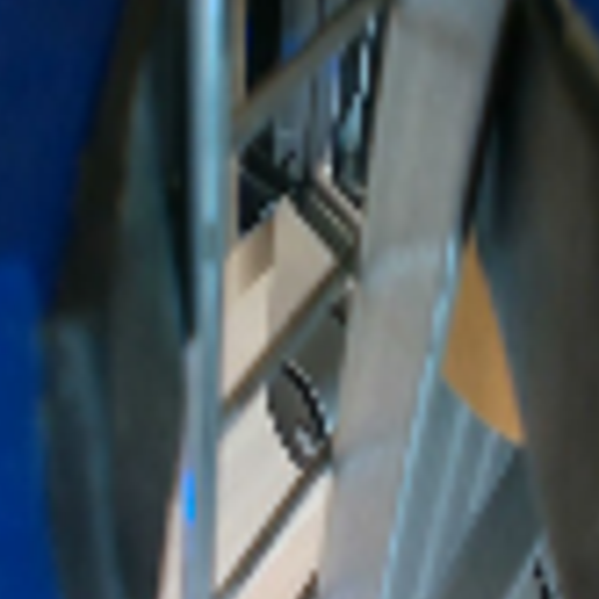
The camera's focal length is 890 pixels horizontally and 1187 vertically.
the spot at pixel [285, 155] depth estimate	27.9cm
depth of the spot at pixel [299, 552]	48.2cm
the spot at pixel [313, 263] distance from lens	28.5cm
